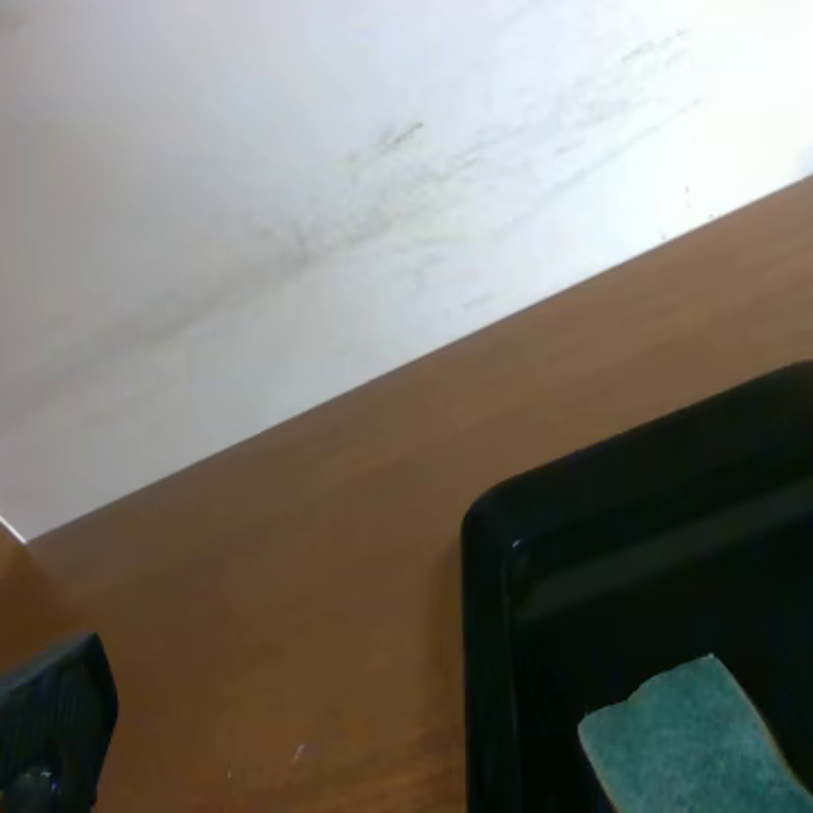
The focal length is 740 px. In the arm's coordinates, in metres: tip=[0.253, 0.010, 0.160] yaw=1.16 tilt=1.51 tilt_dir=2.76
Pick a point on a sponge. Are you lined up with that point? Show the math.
Sponge: pixel (680, 746)
Where the gripper would land, going straight down: below the image
Gap right in the image ≈ 0.001 m
Gap up in the image ≈ 0.078 m
Image right, in the arm's axes = (cos(yaw), sin(yaw)) = (cos(1.16), sin(1.16)) = (0.399, 0.917)
Image up, in the arm's axes = (-sin(yaw), cos(yaw)) = (-0.917, 0.399)
Move = gap right · image right + gap up · image up = 0.001 · (0.399, 0.917) + 0.078 · (-0.917, 0.399) = (-0.071, 0.032) m
Goal = tip + move = (0.253, 0.010) + (-0.071, 0.032) = (0.182, 0.042) m
Distance to move = √((-0.071)² + 0.032²) = 0.078 m
Lined up (within 0.02 m)? 0.078 ≥ 0.02, so no
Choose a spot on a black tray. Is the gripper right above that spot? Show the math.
Black tray: pixel (764, 520)
Where the gripper would land, going straight down: below the image
Gap right in the image ≈ 0.056 m
Gap up in the image ≈ 0.184 m
Image right, in the arm's axes = (cos(yaw), sin(yaw)) = (cos(1.16), sin(1.16)) = (0.399, 0.917)
Image up, in the arm's axes = (-sin(yaw), cos(yaw)) = (-0.917, 0.399)
Move = gap right · image right + gap up · image up = 0.056 · (0.399, 0.917) + 0.184 · (-0.917, 0.399) = (-0.146, 0.125) m
Goal = tip + move = (0.253, 0.010) + (-0.146, 0.125) = (0.107, 0.135) m
Distance to move = √((-0.146)² + 0.125²) = 0.192 m
Lined up (within 0.02 m)? 0.192 ≥ 0.02, so no
